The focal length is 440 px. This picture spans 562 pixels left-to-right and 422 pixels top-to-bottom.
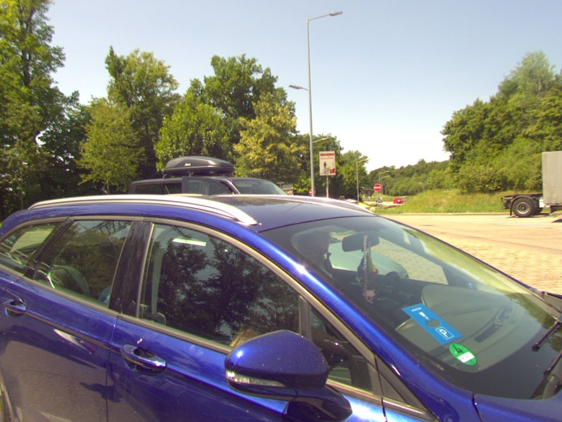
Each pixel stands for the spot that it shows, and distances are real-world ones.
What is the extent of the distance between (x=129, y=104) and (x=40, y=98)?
11.3 metres

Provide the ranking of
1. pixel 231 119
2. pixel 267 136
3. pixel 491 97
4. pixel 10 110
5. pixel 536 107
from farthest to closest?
pixel 231 119, pixel 491 97, pixel 536 107, pixel 10 110, pixel 267 136

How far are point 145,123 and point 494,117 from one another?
36.8 metres

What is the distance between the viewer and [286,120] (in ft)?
79.8

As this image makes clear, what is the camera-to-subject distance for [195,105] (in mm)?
36295

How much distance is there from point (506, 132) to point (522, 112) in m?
4.57

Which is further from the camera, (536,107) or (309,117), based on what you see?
(536,107)

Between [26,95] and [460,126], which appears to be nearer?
[26,95]

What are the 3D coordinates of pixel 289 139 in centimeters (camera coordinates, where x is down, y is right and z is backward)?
(-382, 41, -2435)

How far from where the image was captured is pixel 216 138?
3461 centimetres

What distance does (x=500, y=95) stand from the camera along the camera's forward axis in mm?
61026

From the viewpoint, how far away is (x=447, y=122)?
50.8m

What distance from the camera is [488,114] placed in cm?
4877

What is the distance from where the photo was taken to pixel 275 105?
24.8m

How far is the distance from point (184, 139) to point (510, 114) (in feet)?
118

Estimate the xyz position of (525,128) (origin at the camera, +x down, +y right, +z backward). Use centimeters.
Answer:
(-839, 2518, -4822)

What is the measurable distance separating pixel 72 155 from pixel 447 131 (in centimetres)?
3920

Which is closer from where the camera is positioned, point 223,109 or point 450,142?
point 450,142

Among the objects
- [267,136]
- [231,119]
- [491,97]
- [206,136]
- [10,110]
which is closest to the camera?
[267,136]

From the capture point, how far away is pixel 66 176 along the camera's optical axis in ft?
119

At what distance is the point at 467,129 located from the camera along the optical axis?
156 feet

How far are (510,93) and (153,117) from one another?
130 ft

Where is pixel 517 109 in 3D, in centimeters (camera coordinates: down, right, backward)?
(-1054, 2492, -4908)
